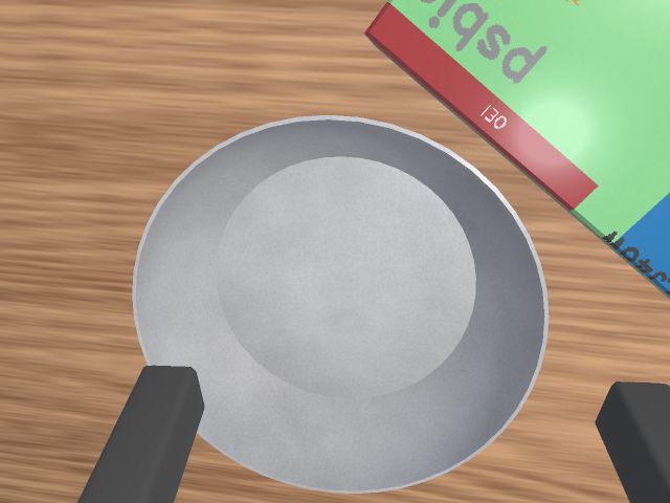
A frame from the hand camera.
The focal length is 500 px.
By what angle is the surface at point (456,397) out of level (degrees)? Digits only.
61
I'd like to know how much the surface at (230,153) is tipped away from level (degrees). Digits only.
72
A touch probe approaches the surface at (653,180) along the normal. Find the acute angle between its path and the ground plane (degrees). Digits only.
90
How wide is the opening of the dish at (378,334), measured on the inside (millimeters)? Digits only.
116
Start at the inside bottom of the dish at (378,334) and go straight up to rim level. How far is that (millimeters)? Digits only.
30
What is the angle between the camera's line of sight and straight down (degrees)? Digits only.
21
